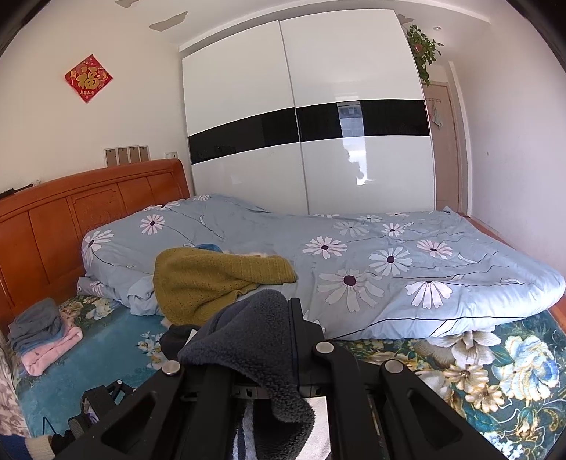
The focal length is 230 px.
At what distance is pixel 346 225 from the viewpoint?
1.18m

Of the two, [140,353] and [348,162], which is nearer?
[140,353]

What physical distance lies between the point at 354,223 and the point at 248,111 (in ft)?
4.28

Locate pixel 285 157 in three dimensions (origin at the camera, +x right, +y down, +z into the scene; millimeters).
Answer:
(20, -593, 1771)

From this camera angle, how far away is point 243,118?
1765 millimetres

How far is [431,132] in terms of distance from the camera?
1375mm

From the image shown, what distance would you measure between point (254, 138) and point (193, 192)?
2.724ft

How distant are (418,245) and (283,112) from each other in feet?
4.72

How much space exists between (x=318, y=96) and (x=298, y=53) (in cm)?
46.2

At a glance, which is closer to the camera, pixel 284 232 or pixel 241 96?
pixel 284 232

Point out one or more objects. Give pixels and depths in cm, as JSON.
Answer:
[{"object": "floral duvet", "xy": [389, 258], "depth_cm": 73.7}]

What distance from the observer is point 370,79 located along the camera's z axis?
1387 mm

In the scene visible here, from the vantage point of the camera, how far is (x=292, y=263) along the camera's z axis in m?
0.82

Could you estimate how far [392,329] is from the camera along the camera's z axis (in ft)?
1.33

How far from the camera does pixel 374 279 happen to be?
566 millimetres

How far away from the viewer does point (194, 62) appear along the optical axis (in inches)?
67.39

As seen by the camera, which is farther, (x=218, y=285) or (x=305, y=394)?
(x=218, y=285)

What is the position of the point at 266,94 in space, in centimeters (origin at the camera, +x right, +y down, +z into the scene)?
(-12.7, -113.5, 164.7)
